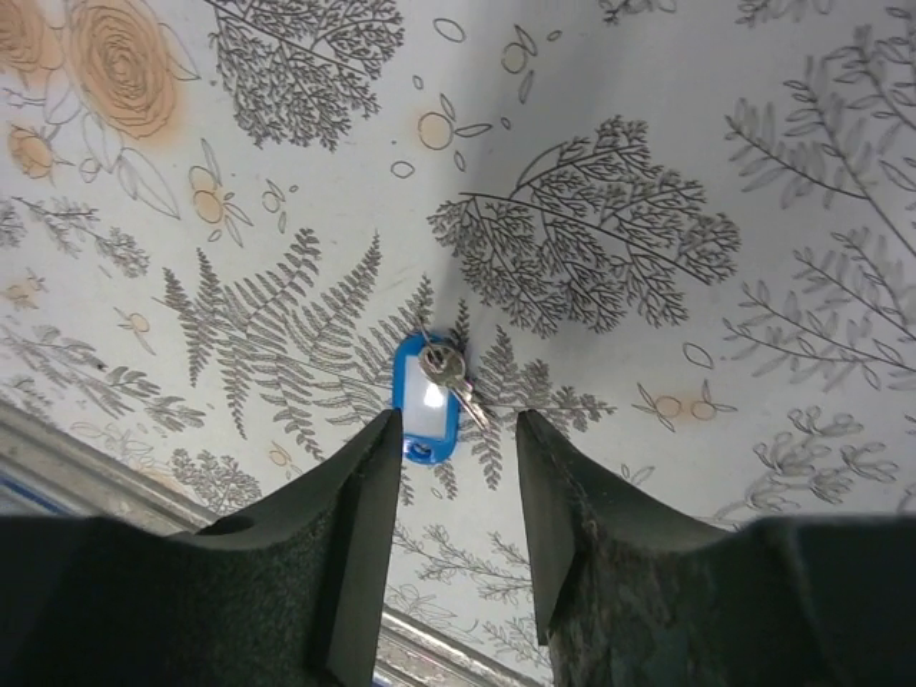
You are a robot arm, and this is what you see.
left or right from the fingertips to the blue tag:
Left.
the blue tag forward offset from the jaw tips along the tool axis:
2.0 cm.
